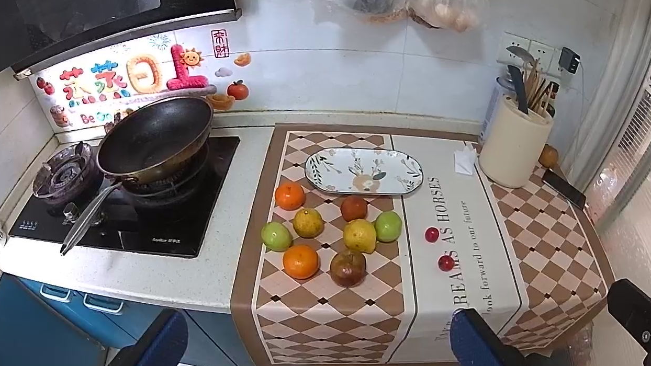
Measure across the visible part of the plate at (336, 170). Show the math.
Actual size ≈ 28.4 cm
Edges: (304, 169), (422, 173)
Apparent size = √((422 - 304)² + (173 - 169)²) = 118 px
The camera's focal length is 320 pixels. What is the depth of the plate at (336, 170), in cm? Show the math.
Distance from the camera = focal length × actual size / apparent size = 320 × 28.4 / 118 = 77.0 cm
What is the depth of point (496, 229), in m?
0.654
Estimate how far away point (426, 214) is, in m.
0.686
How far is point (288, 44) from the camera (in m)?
0.736
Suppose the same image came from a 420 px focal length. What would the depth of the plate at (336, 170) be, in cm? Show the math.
Distance from the camera = focal length × actual size / apparent size = 420 × 28.4 / 118 = 101.1 cm
